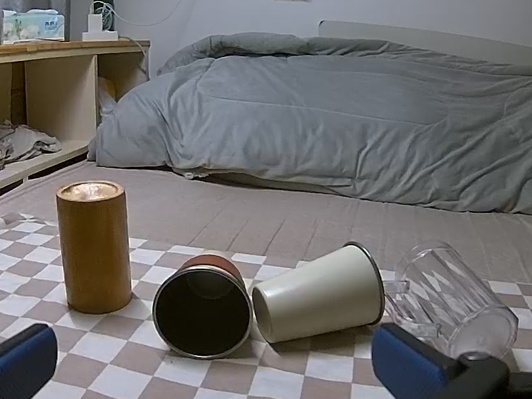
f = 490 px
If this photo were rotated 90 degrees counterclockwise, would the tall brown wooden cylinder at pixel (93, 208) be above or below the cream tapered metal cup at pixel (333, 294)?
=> Below
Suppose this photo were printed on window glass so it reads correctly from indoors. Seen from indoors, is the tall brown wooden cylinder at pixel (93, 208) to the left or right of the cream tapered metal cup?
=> Left
